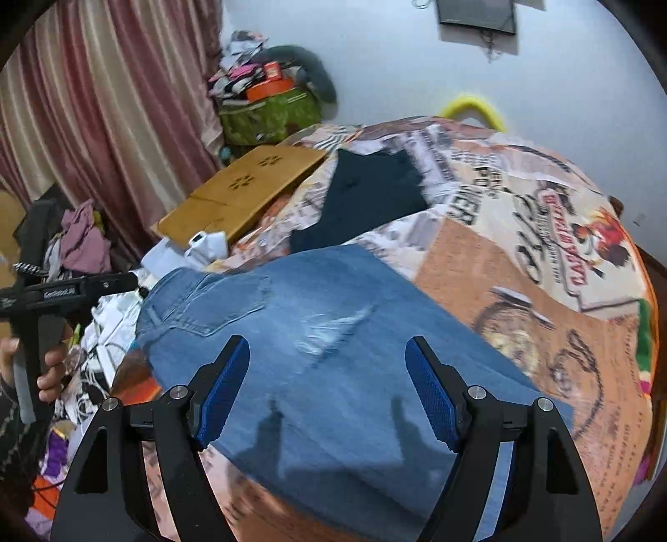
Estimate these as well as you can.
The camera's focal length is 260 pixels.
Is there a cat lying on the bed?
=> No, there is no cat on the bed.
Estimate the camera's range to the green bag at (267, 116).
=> About 129.0 cm.
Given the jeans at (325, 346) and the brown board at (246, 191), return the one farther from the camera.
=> It's the brown board.
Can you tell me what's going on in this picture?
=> A gripper with two blue-padded fingers is held over a cluttered bed with clothes laid on it, while a person's hand holds a black device at the left.
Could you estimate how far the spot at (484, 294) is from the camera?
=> The depth is 27.6 cm.
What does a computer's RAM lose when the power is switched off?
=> The data stored in it
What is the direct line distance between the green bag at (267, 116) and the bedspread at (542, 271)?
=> roughly 153.2 cm
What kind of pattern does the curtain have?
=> Vertical stripes
